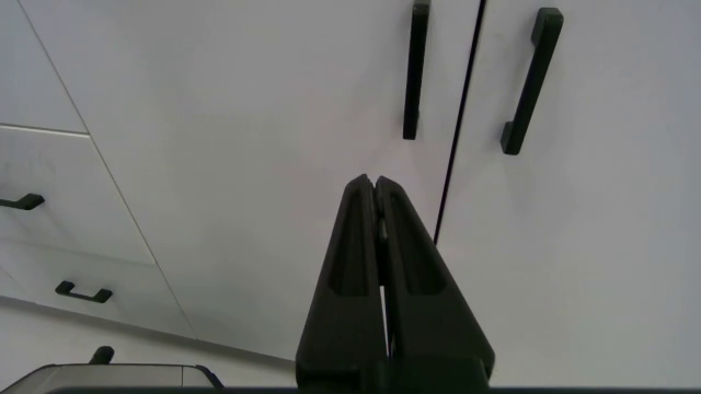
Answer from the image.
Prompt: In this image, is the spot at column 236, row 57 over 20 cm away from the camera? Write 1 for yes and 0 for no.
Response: 1

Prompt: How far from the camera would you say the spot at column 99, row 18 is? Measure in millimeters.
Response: Maybe 292 mm.

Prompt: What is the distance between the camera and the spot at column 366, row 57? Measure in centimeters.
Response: 27.0 cm.

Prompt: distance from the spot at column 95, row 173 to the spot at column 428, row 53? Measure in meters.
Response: I'd say 0.404 m.

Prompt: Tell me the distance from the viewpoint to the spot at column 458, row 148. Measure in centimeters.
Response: Its depth is about 29.5 cm.

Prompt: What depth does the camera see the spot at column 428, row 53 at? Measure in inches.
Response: Its depth is about 10.0 in.

